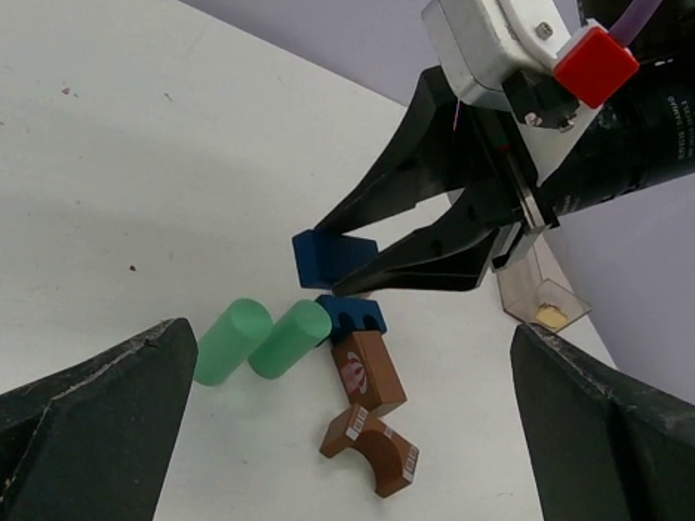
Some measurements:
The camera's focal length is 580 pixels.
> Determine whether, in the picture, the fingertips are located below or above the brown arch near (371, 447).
Above.
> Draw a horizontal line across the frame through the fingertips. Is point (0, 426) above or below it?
Below.
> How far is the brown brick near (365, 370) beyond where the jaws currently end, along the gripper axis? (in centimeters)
13.1 cm.
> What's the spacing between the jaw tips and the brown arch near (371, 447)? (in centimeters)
27.8 cm.
